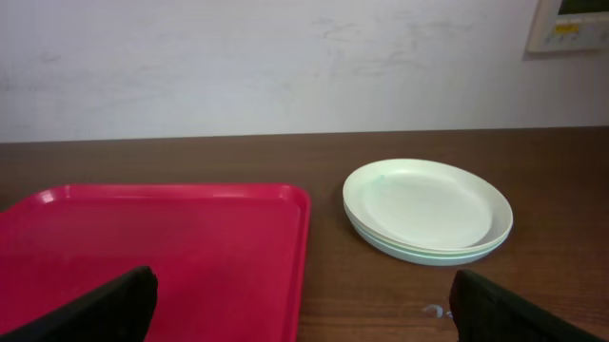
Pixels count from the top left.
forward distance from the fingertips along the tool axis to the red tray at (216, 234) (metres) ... 0.233
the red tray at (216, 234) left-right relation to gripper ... left
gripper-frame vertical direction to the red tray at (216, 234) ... down
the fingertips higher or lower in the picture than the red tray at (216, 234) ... lower
